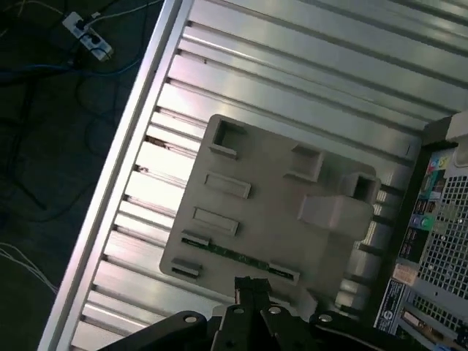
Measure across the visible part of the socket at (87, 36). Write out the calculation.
True span ≈ 23.5 cm
Edge pixels: (67, 16), (109, 57)
Apparent span = sqrt((109 - 67)^2 + (57 - 16)^2) = 59 px
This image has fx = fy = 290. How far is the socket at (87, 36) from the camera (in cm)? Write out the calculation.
Distance from the camera = focal length * true span / apparent span = 290 * 23.5 / 59 = 115.5 cm
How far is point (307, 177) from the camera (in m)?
0.32
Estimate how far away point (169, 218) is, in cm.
36.2
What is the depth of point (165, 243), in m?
0.36
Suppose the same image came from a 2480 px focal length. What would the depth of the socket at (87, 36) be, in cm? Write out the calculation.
Distance from the camera = focal length * true span / apparent span = 2480 * 23.5 / 59 = 987.8 cm
